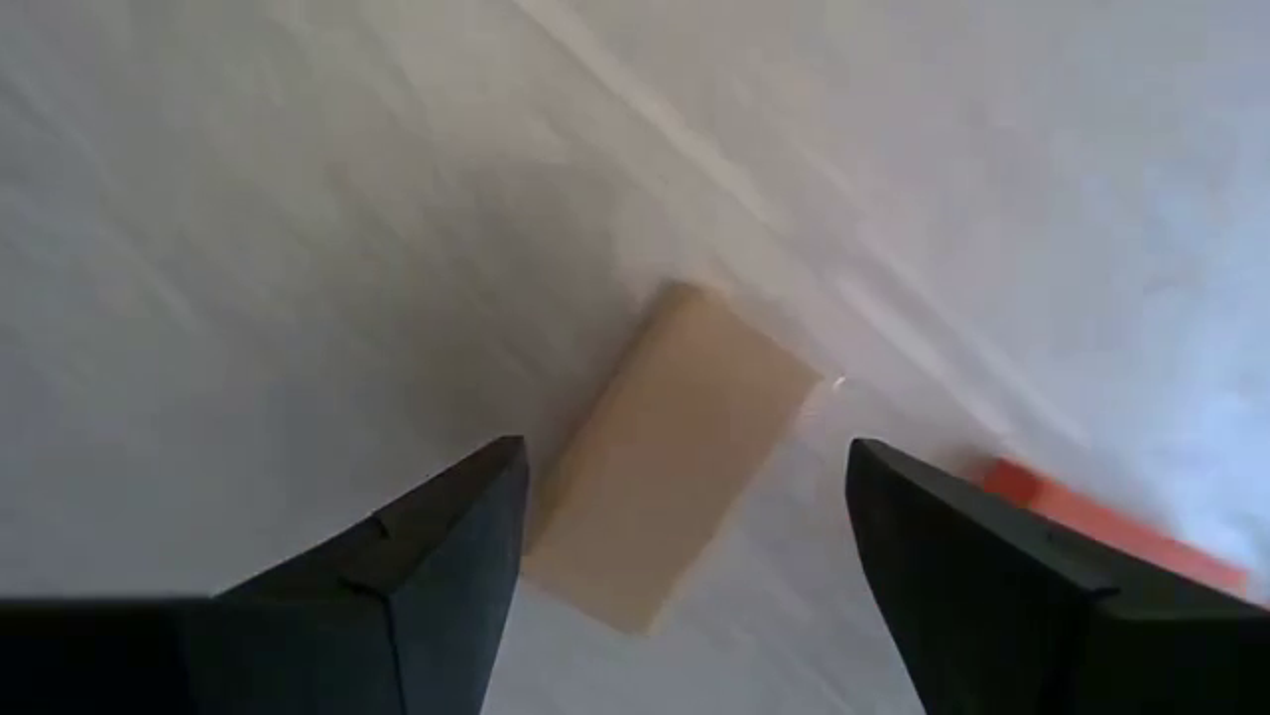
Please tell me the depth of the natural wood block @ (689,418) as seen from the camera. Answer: 12.1 cm.
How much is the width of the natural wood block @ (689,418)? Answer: 3.2 cm.
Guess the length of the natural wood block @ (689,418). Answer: 6.2 cm.
